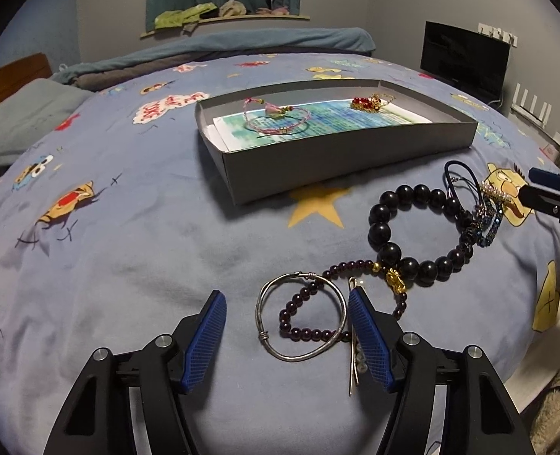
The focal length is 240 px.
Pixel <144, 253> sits 12cm from the camera.
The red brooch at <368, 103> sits 28cm from the camera.
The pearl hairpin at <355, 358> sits 10cm from the camera.
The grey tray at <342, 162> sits 15cm from the camera.
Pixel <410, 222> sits 15cm from the camera.
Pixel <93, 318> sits 9cm from the camera.
